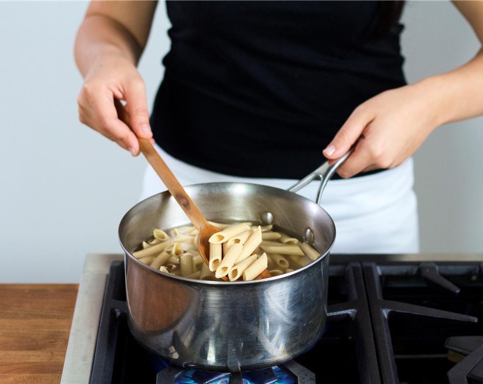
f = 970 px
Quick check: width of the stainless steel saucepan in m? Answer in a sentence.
For the stainless steel saucepan, the width is 0.204 m.
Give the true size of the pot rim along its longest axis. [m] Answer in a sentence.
Based on the photo, the length of the pot rim is estimated at 0.183 m.
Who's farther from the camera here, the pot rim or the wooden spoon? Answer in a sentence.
Of the pot rim and the wooden spoon, the more remote from the camera is the wooden spoon.
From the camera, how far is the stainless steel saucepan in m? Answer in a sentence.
The stainless steel saucepan is at a depth of 0.849 m.
